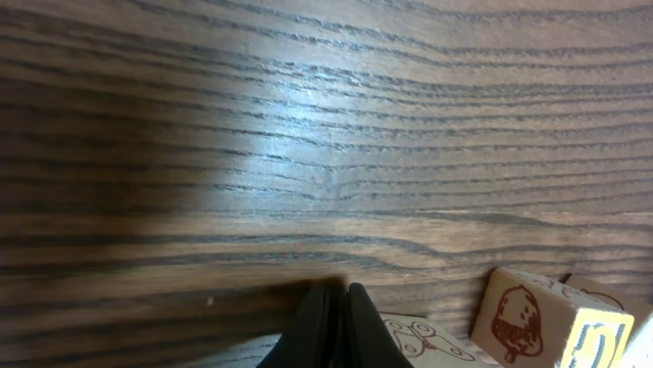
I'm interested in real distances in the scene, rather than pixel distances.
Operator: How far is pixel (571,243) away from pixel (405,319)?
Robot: approx 0.082 metres
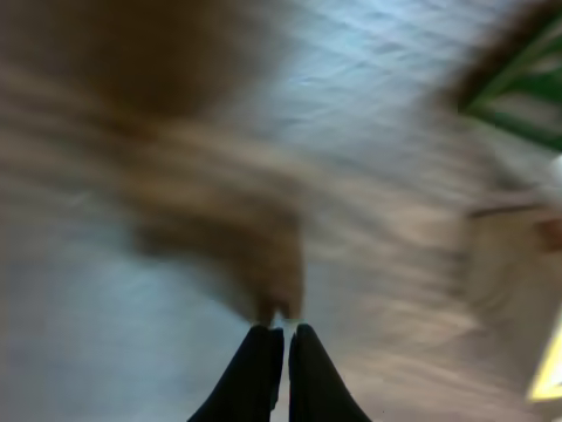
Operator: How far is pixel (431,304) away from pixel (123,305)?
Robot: approx 0.081 metres
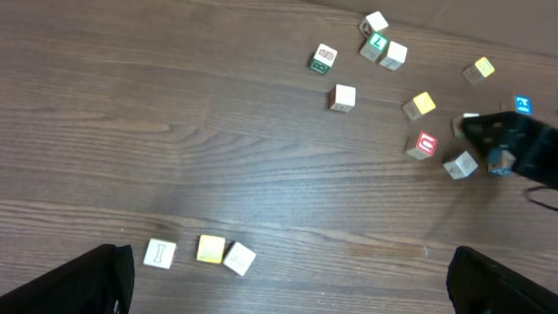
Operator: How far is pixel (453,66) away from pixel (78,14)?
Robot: approx 0.616 metres
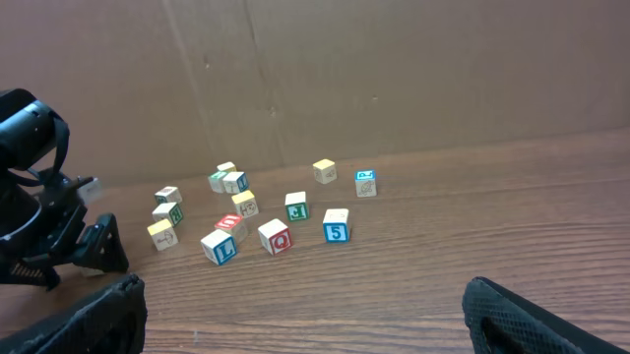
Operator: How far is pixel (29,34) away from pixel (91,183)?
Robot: approx 0.425 metres
